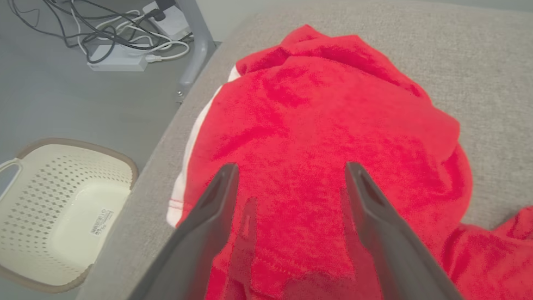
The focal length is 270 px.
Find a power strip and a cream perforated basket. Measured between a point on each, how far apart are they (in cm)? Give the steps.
Power strip: at (118, 46), depth ~ 91.0 cm
Cream perforated basket: at (51, 210), depth ~ 57.9 cm
Offset in the image plane ~ 49.9 cm
Depth offset = 91.0 - 57.9 = 33.1 cm
Straight-line distance = sqrt(offset in the image plane**2 + depth offset**2) = sqrt(49.9**2 + 33.1**2) = 59.9 cm
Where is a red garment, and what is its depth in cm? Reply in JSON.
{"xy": [330, 128], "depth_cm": 14.0}
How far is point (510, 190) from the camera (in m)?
0.150
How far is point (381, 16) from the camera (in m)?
0.265
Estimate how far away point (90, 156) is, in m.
0.550
